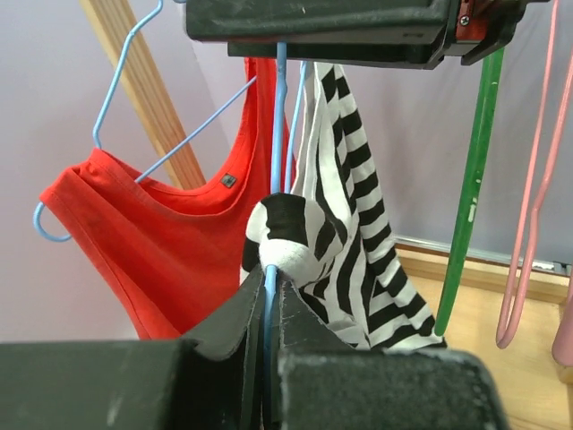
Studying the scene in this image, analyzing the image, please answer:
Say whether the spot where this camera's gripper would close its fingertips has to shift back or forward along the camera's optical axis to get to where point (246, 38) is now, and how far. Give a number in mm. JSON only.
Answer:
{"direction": "back", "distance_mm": 37}

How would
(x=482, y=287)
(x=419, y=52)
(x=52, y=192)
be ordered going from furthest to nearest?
(x=482, y=287) → (x=52, y=192) → (x=419, y=52)

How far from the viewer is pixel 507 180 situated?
56.4 centimetres

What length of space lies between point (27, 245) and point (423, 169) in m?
0.615

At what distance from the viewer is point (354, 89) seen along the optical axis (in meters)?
0.567

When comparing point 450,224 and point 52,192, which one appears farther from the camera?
point 450,224

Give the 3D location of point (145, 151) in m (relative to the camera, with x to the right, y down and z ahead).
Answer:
(-0.254, -0.114, 0.601)

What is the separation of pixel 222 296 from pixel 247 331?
0.382 meters

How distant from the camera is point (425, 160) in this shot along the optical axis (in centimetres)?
60.1

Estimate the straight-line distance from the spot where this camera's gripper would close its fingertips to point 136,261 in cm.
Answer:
20.7

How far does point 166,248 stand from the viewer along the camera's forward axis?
340 millimetres

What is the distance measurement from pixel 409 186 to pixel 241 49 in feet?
1.853

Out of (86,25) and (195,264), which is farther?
(86,25)

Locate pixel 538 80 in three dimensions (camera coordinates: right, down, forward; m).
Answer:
(0.324, -0.181, 0.453)

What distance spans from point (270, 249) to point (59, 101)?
48.8cm

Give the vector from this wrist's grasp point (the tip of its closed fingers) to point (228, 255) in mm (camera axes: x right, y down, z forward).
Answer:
(-72, 23, 293)

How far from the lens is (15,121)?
1.396 feet

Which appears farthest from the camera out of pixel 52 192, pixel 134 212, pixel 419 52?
pixel 134 212

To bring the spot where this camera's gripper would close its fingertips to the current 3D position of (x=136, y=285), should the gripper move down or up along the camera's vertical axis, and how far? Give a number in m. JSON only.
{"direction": "down", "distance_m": 0.037}

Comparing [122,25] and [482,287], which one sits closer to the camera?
[122,25]

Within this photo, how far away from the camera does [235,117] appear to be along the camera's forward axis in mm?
739

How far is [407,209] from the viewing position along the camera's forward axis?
0.688m

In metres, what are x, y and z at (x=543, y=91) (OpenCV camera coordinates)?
(0.335, -0.168, 0.459)

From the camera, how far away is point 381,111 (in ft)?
1.882

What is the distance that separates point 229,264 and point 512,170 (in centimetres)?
46.2

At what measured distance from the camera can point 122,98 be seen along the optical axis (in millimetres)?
546

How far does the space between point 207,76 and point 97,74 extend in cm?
23.2
